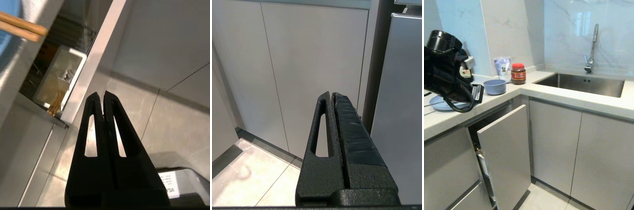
### Compute the norm of the vector from pixel x=135, y=37 to pixel x=126, y=82.
Options: 86.1 centimetres | 44.0 centimetres
44.0 centimetres

### depth from camera for pixel x=130, y=110
Options: 168.3 centimetres | 104.9 centimetres
104.9 centimetres

### Give the depth of pixel x=147, y=17 relative to the camera.
Options: 82.0 centimetres | 54.1 centimetres | 35.6 centimetres
54.1 centimetres

### Is pixel x=127, y=100 at a shallower depth than pixel x=135, y=37?
Options: No | Yes
No

### From the camera, how far is pixel x=126, y=82?
Options: 106.8 centimetres | 198.1 centimetres
106.8 centimetres

### Of the two, pixel x=160, y=130 and pixel x=191, y=10, which one is farther back?
Options: pixel x=191, y=10 | pixel x=160, y=130
pixel x=160, y=130

